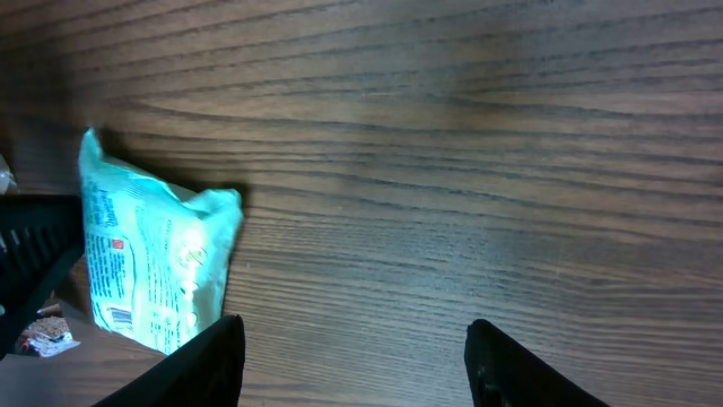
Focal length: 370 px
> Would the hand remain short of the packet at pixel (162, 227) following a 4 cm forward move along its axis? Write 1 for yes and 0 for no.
1
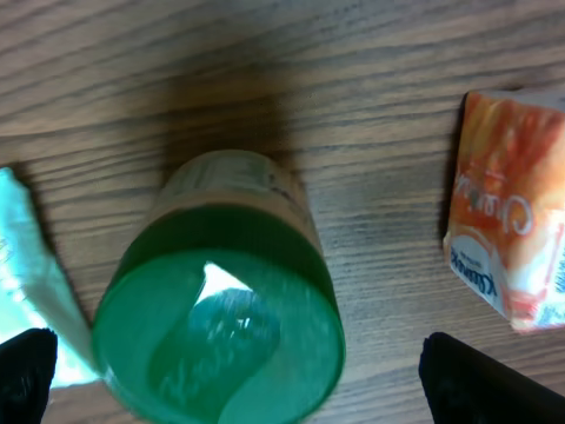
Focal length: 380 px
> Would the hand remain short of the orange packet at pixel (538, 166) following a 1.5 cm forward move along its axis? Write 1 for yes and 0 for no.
1
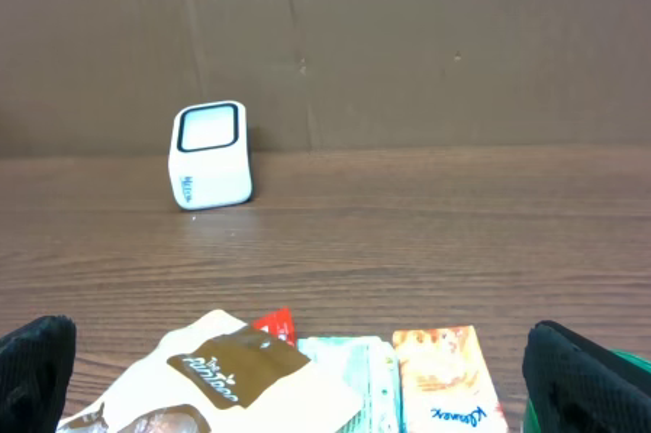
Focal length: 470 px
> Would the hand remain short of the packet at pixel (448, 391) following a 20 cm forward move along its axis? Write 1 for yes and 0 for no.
0
